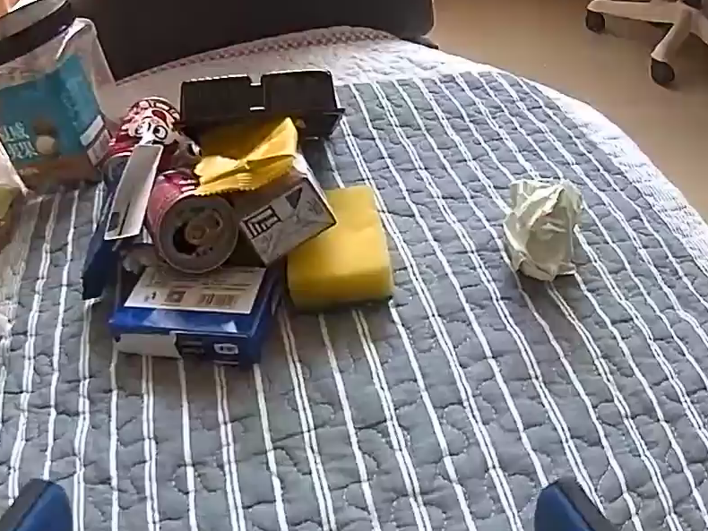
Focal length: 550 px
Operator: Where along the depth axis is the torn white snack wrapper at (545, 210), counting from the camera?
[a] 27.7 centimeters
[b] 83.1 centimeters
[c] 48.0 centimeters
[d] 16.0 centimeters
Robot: a
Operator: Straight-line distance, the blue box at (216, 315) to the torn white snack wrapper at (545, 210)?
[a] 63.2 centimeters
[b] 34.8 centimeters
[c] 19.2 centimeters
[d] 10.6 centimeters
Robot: c
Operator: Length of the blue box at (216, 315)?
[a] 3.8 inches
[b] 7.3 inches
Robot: a
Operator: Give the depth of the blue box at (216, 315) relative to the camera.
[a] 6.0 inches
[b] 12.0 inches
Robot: b
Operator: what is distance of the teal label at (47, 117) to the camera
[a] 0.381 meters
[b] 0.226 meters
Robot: a
